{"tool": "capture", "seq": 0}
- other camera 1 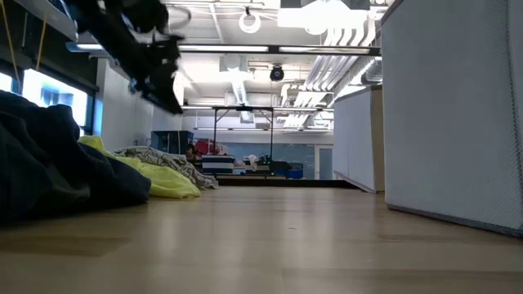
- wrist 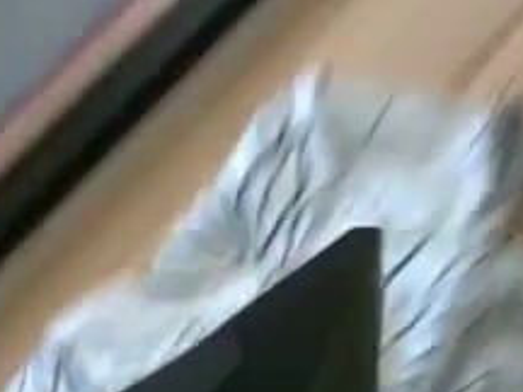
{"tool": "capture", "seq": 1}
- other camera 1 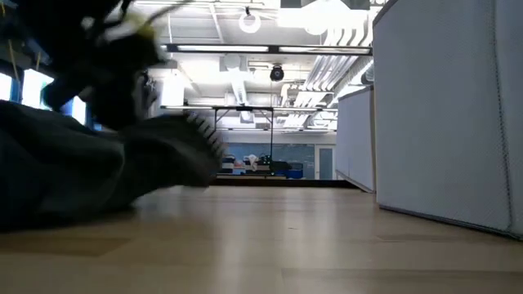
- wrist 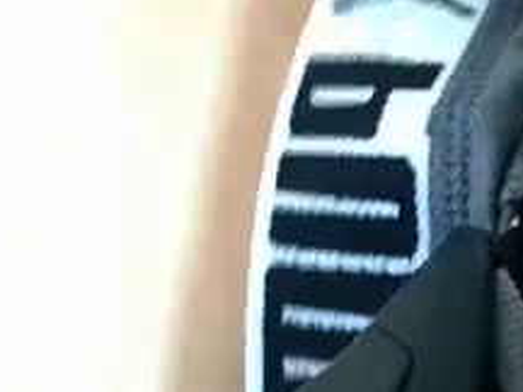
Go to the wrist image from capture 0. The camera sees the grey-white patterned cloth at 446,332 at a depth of 10 inches.
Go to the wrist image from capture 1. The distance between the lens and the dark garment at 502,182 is 4 inches.
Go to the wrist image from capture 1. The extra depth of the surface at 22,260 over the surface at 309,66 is 4 inches.
